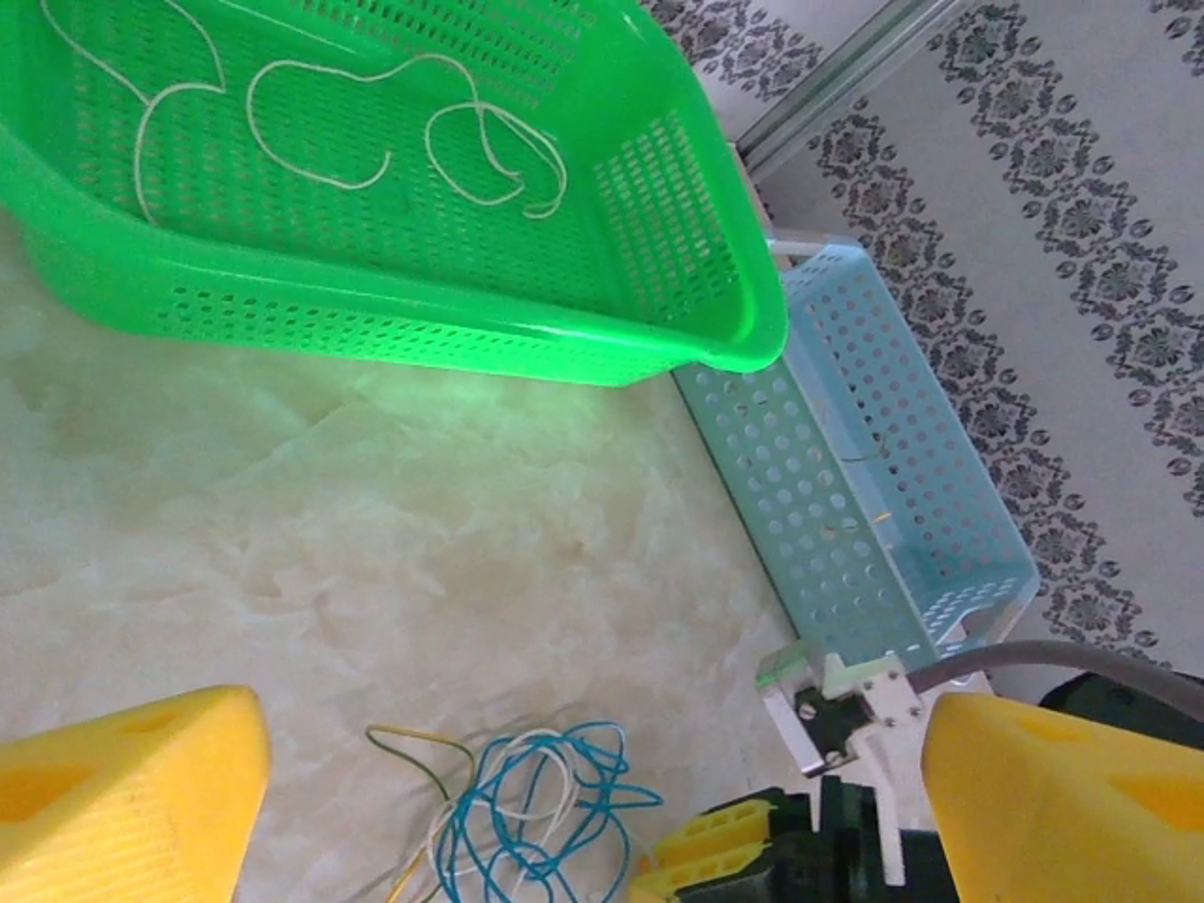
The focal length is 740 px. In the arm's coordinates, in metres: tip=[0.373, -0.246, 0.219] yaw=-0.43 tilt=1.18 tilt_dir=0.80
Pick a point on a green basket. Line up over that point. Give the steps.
Green basket: at (649, 277)
Where the gripper would land: (164, 856)
Gap right in the image ≈ 0.168 m
Gap up in the image ≈ 0.334 m
Image right, in the arm's axes = (cos(yaw), sin(yaw)) = (cos(-0.43), sin(-0.43)) = (0.909, -0.417)
Image up, in the arm's axes = (-sin(yaw), cos(yaw)) = (0.417, 0.909)
Move = gap right · image right + gap up · image up = 0.168 · (0.909, -0.417) + 0.334 · (0.417, 0.909) = (0.292, 0.234) m
Goal = tip + move = (0.373, -0.246) + (0.292, 0.234) = (0.665, -0.012) m
Distance to move = √(0.292² + 0.234²) = 0.374 m
Lined up before moving (within 0.02 m)? 0.374 ≥ 0.02, so no
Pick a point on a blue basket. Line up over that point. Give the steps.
Blue basket: at (809, 484)
Where the gripper would land: (164, 856)
Gap right in the image ≈ 0.268 m
Gap up in the image ≈ 0.209 m
Image right, in the arm's axes = (cos(yaw), sin(yaw)) = (cos(-0.43), sin(-0.43)) = (0.909, -0.417)
Image up, in the arm's axes = (-sin(yaw), cos(yaw)) = (0.417, 0.909)
Move = gap right · image right + gap up · image up = 0.268 · (0.909, -0.417) + 0.209 · (0.417, 0.909) = (0.331, 0.078) m
Goal = tip + move = (0.373, -0.246) + (0.331, 0.078) = (0.704, -0.168) m
Distance to move = √(0.331² + 0.078²) = 0.340 m
Lined up before moving (within 0.02 m)? 0.340 ≥ 0.02, so no
